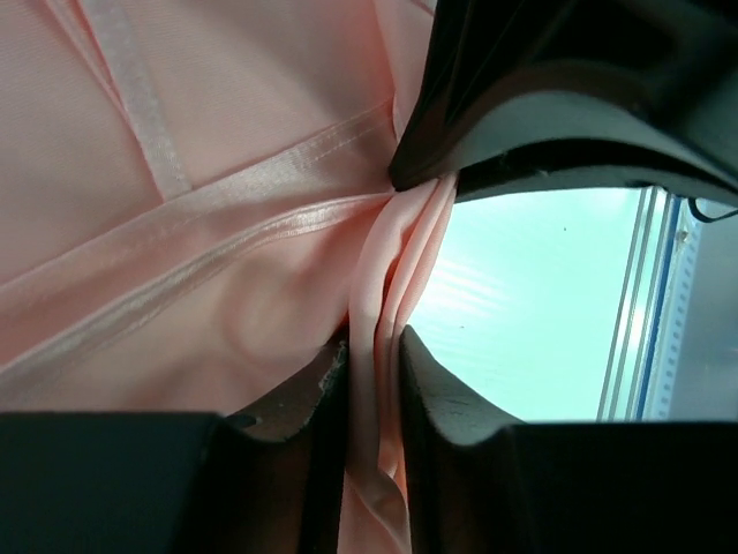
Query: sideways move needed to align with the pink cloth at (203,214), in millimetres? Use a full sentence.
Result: Seen from the wrist camera, the pink cloth at (203,214) is offset from the fingertips by 43 millimetres left.
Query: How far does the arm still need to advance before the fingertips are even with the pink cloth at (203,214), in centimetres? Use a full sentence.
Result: Only counting the approach direction, the pink cloth at (203,214) is forward of the fingertip plane by 0.7 centimetres.
